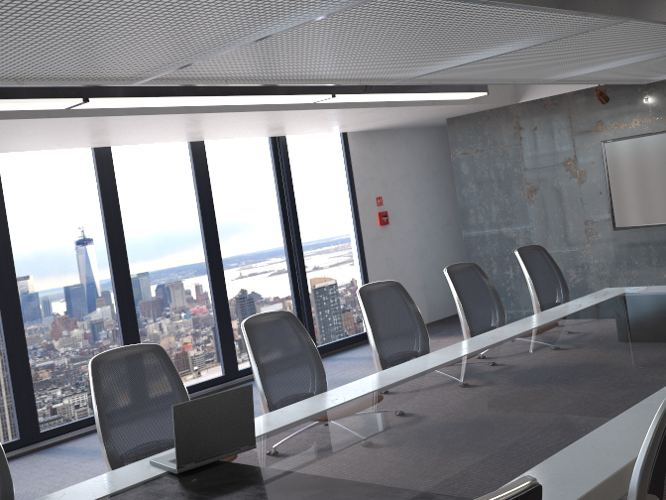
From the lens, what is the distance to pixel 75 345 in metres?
7.89

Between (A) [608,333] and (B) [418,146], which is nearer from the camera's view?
(A) [608,333]

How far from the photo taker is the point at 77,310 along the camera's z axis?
26.0 feet

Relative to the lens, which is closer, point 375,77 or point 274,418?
point 274,418

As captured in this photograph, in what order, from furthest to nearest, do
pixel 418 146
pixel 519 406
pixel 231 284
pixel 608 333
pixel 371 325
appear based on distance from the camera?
pixel 418 146 > pixel 231 284 > pixel 371 325 > pixel 608 333 > pixel 519 406

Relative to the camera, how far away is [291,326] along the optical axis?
194 inches

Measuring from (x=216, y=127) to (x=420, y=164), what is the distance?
4.48 m

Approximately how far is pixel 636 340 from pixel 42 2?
370 centimetres

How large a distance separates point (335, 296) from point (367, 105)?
2.95 m

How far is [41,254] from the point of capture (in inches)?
303

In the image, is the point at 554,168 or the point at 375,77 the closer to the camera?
the point at 375,77

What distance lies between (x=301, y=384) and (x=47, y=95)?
2.05m

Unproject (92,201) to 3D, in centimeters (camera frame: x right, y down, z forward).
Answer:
(-224, -45, 811)

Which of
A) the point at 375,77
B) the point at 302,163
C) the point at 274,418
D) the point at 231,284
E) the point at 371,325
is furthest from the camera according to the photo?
the point at 302,163

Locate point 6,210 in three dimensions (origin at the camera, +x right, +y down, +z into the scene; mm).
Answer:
(-2815, -337, 7481)

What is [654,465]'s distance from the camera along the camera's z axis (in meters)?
2.20

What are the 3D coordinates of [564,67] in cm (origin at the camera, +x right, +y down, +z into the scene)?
(139, -109, 529)

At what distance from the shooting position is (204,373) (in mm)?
8928

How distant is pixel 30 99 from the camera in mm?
4450

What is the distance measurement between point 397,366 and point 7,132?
321 centimetres

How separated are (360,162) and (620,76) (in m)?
4.75

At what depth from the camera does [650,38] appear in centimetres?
455

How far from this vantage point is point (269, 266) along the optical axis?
968 centimetres
